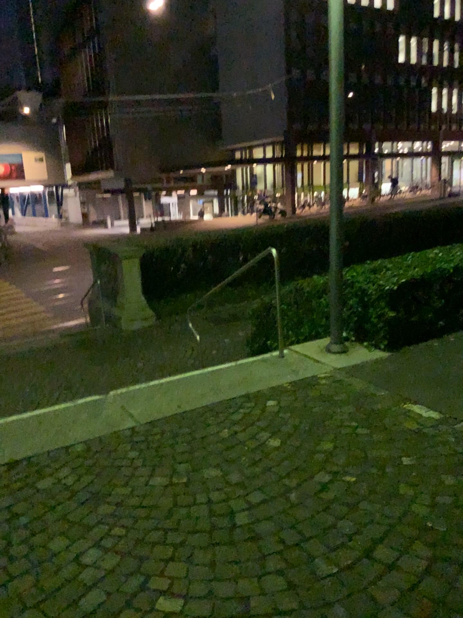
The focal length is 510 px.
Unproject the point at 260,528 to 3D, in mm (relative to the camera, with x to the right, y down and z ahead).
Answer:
(130, 981, 2229)

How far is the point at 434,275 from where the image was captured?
4875 mm

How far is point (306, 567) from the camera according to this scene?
6.53 feet

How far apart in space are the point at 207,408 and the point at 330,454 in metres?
1.03

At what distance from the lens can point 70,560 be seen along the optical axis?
2.11 metres

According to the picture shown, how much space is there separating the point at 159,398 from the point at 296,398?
995 millimetres

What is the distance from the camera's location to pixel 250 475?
2.65 metres

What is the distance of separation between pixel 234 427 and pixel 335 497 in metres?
0.95

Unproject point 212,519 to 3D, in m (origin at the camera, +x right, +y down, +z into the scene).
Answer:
(-0.08, 0.97, 2.31)

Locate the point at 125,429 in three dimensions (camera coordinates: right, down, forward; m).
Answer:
(-0.67, 0.81, 3.29)

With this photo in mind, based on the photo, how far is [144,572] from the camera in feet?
6.60

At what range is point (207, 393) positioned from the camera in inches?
149

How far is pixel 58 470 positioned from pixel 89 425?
57 centimetres

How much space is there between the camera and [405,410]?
3.28m

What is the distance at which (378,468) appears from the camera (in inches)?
104

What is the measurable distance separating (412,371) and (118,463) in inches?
92.0

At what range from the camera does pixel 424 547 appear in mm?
2045

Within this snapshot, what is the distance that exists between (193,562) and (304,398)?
67.9 inches
